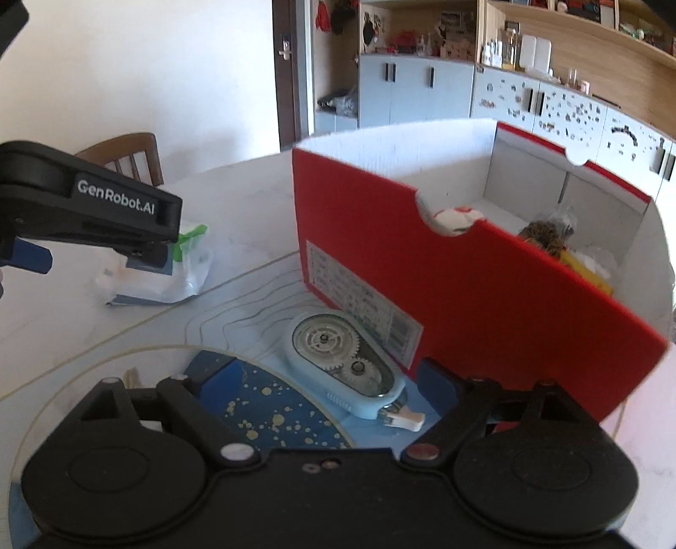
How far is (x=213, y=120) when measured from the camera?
0.99 m

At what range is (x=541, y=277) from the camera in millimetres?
89

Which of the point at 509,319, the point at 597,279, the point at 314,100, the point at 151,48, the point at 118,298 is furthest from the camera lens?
the point at 314,100

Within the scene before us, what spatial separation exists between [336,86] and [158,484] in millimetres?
3286

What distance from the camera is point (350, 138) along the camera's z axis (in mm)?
197

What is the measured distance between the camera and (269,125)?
3.761ft

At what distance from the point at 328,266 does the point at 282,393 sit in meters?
0.08

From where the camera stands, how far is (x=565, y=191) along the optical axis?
26.4cm

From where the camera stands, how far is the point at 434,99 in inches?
67.88

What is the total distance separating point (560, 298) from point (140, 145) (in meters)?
1.08

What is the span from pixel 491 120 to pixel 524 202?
10.5 cm

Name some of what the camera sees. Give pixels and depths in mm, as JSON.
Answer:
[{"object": "light blue correction tape dispenser", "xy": [342, 362], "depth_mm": 172}, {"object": "red shoebox", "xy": [464, 275], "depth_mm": 116}, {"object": "blue speckled mat", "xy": [270, 414], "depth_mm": 161}, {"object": "tissue pack", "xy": [182, 270], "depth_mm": 222}, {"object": "plush toy", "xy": [456, 217], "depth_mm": 224}]

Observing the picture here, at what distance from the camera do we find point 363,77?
6.777ft

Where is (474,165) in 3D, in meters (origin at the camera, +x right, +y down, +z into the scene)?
(0.162, -0.139, 0.313)

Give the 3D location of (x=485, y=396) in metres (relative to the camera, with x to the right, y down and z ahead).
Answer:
(0.044, 0.031, 0.079)

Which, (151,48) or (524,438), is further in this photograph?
(151,48)

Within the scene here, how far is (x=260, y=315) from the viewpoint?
21.8cm

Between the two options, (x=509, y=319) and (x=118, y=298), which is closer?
(x=509, y=319)
